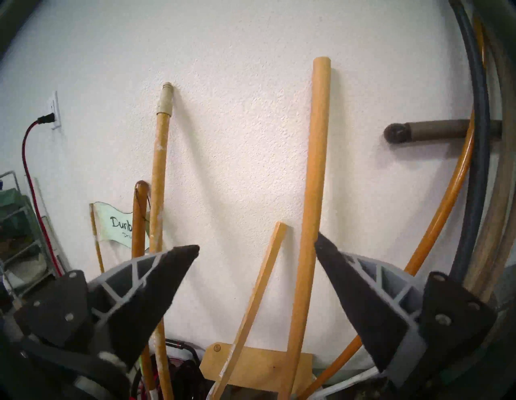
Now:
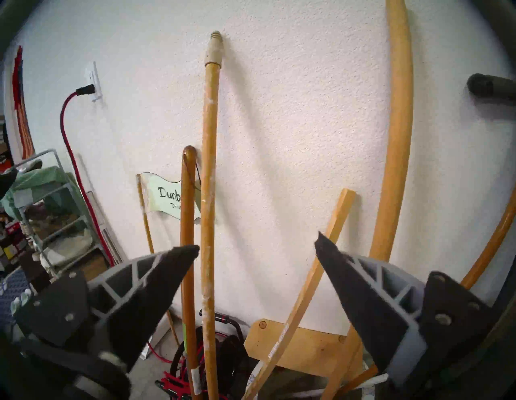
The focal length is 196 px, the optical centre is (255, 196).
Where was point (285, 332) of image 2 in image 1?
[232, 352]
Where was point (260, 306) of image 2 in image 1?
[214, 331]
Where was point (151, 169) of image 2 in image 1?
[104, 199]
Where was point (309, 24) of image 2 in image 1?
[247, 84]
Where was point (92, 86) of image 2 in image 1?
[52, 115]
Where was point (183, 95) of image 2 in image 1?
[137, 134]
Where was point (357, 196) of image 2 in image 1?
[289, 228]
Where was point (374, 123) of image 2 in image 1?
[299, 169]
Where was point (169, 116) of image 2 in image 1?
[124, 152]
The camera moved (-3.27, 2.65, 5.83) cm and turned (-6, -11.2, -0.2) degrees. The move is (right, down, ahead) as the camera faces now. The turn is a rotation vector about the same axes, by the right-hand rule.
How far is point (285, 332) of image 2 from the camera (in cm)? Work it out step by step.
In image 1: (232, 352)
Lens distortion: too large to triangulate
Depth ≈ 39.3 cm
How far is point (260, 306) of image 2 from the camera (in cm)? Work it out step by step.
In image 1: (214, 331)
Lens distortion: too large to triangulate
Depth ≈ 64.7 cm
